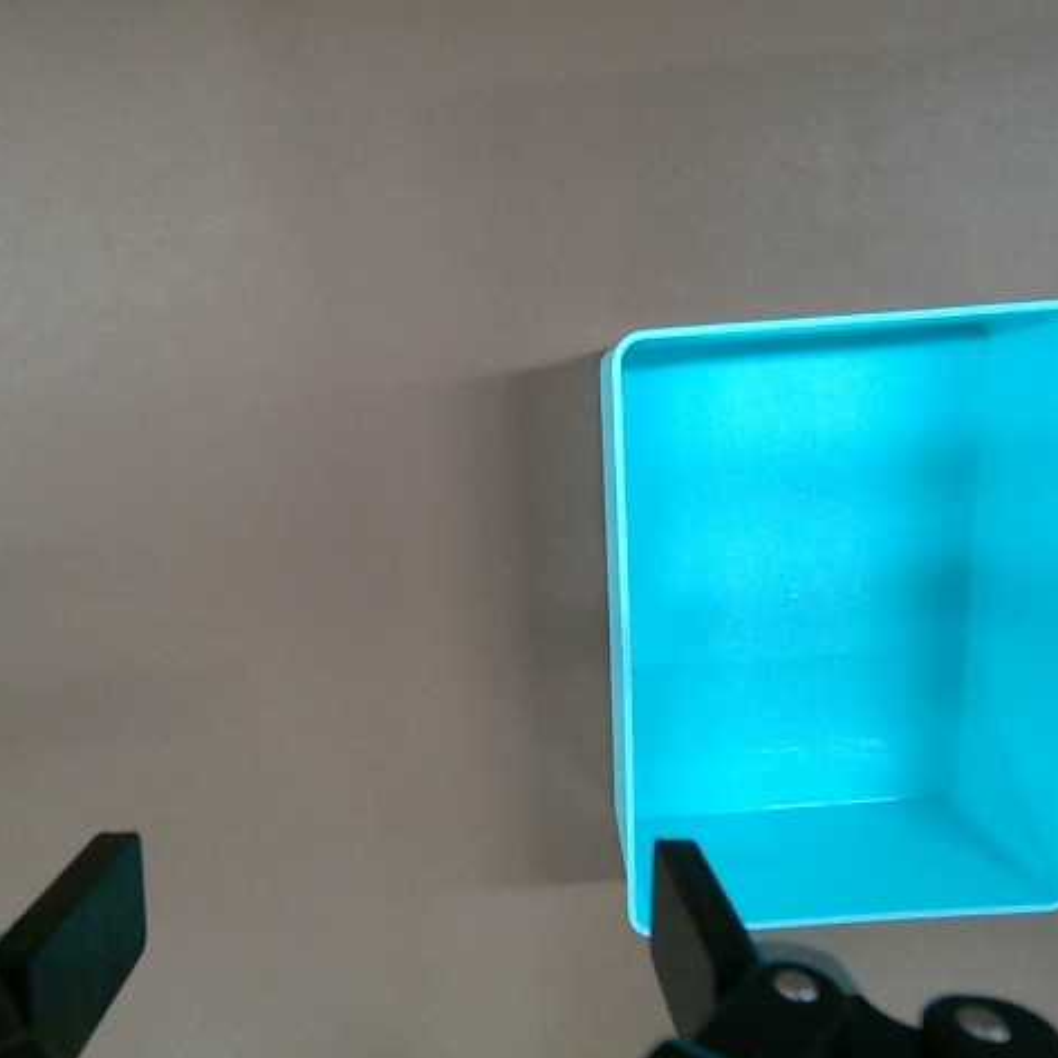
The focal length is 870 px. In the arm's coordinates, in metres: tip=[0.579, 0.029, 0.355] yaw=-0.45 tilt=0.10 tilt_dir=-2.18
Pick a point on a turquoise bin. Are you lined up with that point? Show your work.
Turquoise bin: at (864, 509)
Where the gripper would land: (447, 514)
Error right in the image ≈ 0.248 m
Error up in the image ≈ 0.000 m
Image right, in the arm's axes = (cos(yaw), sin(yaw)) = (cos(-0.45), sin(-0.45)) = (0.900, -0.435)
Image up, in the arm's axes = (-sin(yaw), cos(yaw)) = (0.435, 0.900)
Move = error right · image right + error up · image up = 0.248 · (0.900, -0.435) + 0.000 · (0.435, 0.900) = (0.223, -0.108) m
New position = tip + move = (0.579, 0.029) + (0.223, -0.108) = (0.802, -0.079) m
Length of the move = √(0.223² + (-0.108)²) = 0.248 m
Lined up (within 0.02 m)? 0.248 ≥ 0.02, so no
